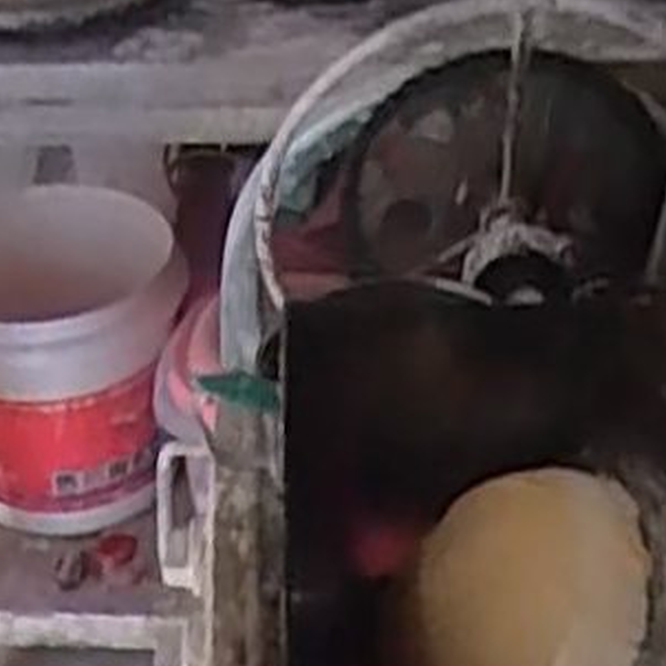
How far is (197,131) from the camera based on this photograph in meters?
0.960

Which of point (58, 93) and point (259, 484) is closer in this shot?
point (259, 484)

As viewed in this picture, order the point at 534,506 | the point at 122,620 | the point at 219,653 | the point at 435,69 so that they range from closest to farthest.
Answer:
the point at 534,506 < the point at 219,653 < the point at 435,69 < the point at 122,620

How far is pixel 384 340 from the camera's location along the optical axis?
25.32 inches

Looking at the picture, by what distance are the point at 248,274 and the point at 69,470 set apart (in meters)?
0.462

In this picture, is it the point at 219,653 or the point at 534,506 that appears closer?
the point at 534,506

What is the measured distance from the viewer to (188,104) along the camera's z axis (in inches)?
37.25

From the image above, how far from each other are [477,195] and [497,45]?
0.089 meters

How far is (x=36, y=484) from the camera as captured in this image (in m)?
1.366

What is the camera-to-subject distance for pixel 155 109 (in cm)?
93.5

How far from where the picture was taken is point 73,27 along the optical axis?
0.941 metres

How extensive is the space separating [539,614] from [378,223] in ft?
1.372

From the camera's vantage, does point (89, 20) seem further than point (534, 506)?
Yes

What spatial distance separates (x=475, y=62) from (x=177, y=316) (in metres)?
0.534

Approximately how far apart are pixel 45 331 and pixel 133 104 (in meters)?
0.343

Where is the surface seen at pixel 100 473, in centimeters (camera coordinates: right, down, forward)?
(-21.5, 13.0, 136.4)

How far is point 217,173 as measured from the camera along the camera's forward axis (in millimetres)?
1459

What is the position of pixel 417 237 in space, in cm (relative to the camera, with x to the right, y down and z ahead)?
(5.2, -5.9, 93.2)

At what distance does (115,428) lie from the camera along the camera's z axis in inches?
53.05

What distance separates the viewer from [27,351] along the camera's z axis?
1.258 meters

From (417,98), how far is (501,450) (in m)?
0.282

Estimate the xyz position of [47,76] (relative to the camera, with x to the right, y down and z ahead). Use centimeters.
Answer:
(-17.8, -16.0, 91.9)

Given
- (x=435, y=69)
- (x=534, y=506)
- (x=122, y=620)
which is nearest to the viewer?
(x=534, y=506)
